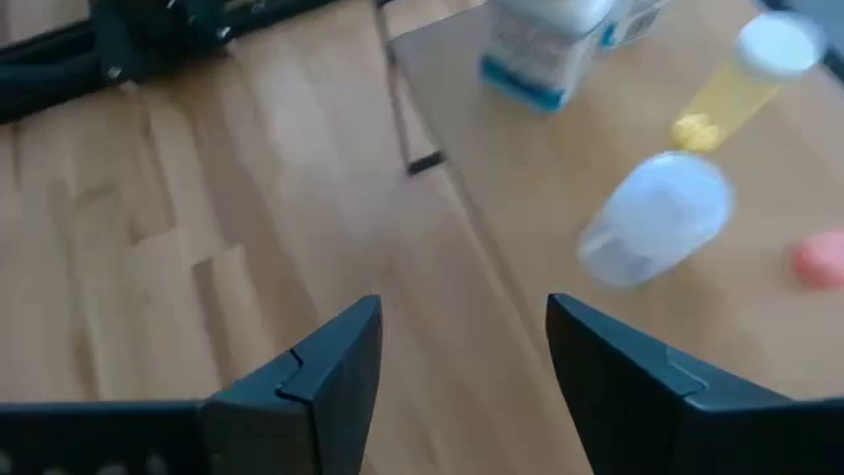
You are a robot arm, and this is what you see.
If objects were handed over in order from the top of the image to the bottom, which of the white bottle at pixel (666, 211) or the white cap at pixel (781, 44) would be handed over first? Answer: the white cap
From the wrist camera's view, which side of the white cap at pixel (781, 44) faces away from the gripper: left or right? Answer: right
